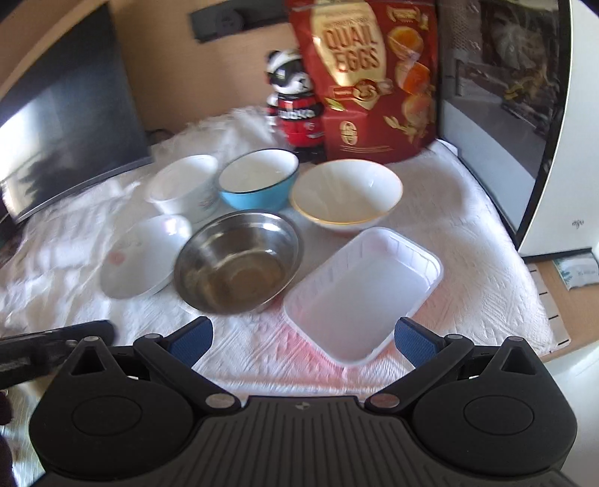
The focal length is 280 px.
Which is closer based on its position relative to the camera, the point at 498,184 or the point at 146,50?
the point at 498,184

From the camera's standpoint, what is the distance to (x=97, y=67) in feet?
1.227

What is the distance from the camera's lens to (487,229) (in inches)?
13.56

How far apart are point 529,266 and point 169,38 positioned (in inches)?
32.07

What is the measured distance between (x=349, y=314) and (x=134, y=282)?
348mm

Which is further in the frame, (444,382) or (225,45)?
(225,45)

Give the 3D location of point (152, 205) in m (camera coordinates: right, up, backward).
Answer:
(-0.318, 0.100, -0.530)

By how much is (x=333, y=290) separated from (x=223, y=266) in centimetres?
16.2

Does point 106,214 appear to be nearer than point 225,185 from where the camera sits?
No

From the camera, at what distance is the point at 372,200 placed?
1.324 ft

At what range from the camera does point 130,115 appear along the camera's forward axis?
0.461 meters

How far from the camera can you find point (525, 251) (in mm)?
289

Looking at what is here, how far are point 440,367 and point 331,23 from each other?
481 mm

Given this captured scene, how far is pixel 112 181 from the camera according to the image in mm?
542

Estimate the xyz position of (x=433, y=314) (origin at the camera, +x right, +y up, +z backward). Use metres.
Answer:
(0.154, -0.073, -0.301)

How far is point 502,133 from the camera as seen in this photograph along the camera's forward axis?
0.298 meters

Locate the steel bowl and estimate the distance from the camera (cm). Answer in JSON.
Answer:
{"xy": [239, 262], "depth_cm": 39.6}

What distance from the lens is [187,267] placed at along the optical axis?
355mm

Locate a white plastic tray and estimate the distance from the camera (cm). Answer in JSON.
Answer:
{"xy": [359, 288], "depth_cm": 34.0}

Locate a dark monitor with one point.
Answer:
[63, 123]
